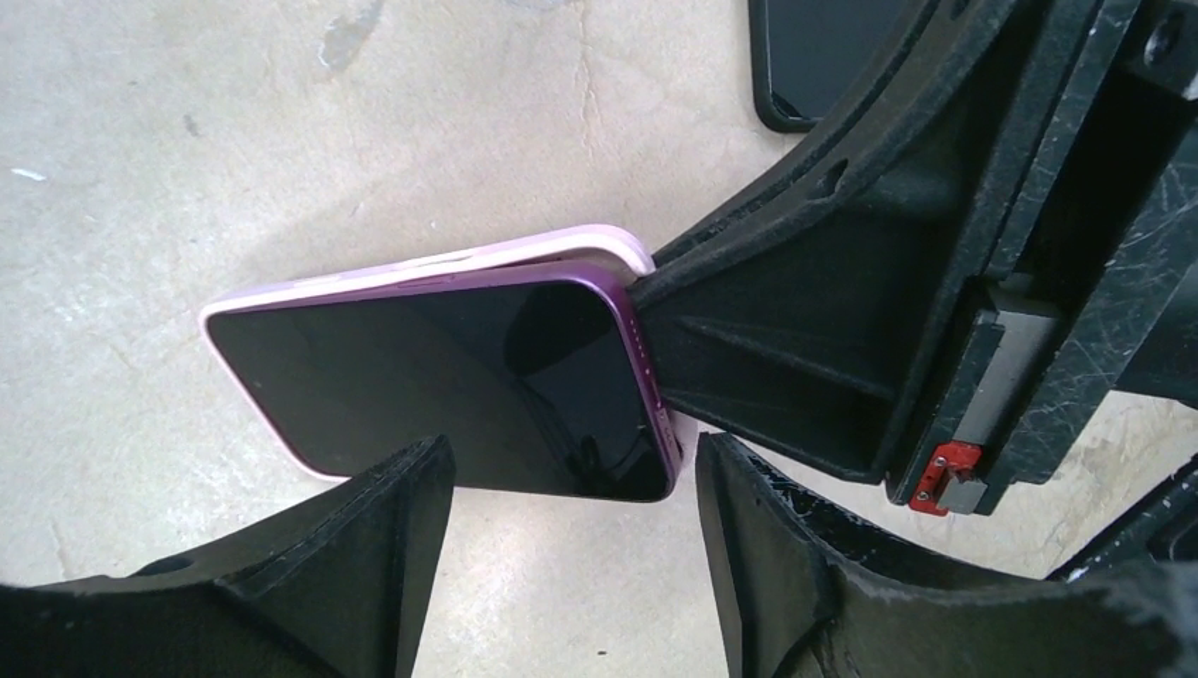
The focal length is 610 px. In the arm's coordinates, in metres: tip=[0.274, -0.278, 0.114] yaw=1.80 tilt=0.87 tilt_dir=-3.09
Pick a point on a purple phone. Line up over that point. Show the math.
Purple phone: pixel (492, 356)
Spot straight below the gripper: (573, 445)
Gap right in the image ~ -0.020 m
Gap up in the image ~ 0.022 m
Image right, in the arm's axes = (cos(yaw), sin(yaw)) = (cos(1.80), sin(1.80)) = (-0.227, 0.974)
Image up, in the arm's axes = (-sin(yaw), cos(yaw)) = (-0.974, -0.227)
Move = gap right * image right + gap up * image up = -0.020 * (-0.227, 0.974) + 0.022 * (-0.974, -0.227) = (-0.017, -0.024) m
Target = tip + move = (0.274, -0.278) + (-0.017, -0.024) = (0.257, -0.302) m
Distance to move = sqrt((-0.017)**2 + (-0.024)**2) = 0.029 m
Lined up to begin with (within 0.02 m)? 0.029 >= 0.02, so no
